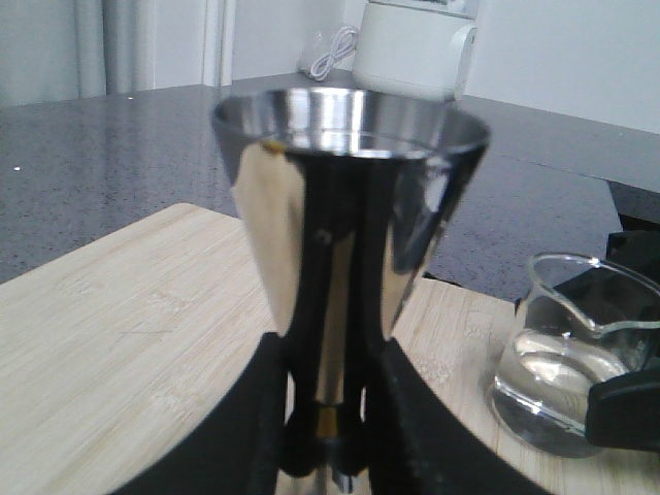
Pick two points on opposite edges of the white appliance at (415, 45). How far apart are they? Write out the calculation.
Physical size ≈ 20.3 cm
Edge pixels: (360, 36), (470, 55)
Size in the image = √((470 − 360)² + (55 − 36)²) = 112 px
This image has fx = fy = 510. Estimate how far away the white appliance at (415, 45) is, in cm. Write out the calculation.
Depth = focal length × physical size ÷ size in the image = 510 × 20.3 ÷ 112 = 92.4 cm
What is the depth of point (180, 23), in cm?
76.6
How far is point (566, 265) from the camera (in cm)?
20.2
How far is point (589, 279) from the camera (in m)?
0.20
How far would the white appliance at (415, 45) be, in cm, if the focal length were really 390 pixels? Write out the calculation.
Depth = focal length × physical size ÷ size in the image = 390 × 20.3 ÷ 112 = 70.7 cm
